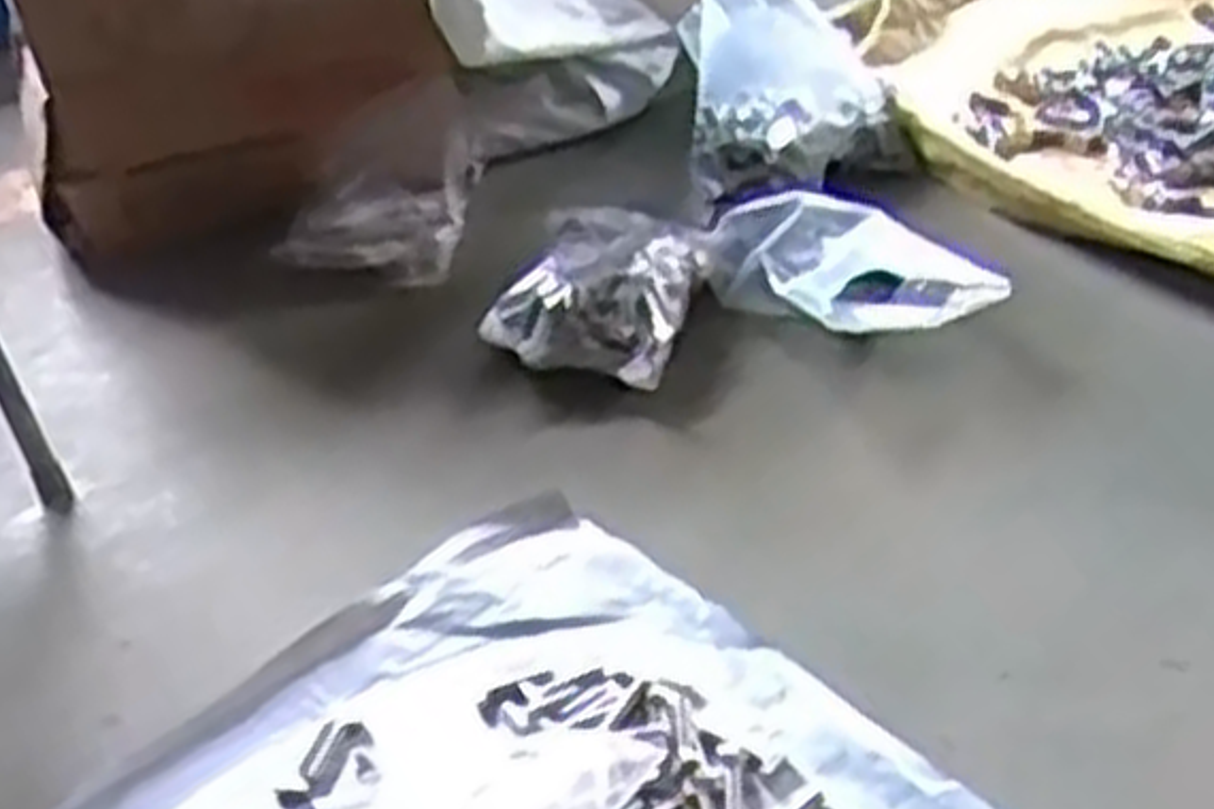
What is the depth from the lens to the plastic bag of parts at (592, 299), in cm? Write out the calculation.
Edges: (621, 207), (548, 370)
Real size parallel to the image plane ~ 13.4 cm
Size in pixels = sqrt((621 - 548)**2 + (370 - 207)**2) = 179 px
Focal length ~ 1680 px
Depth = focal length * real size / size in pixels = 1680 * 13.4 / 179 = 125.8 cm
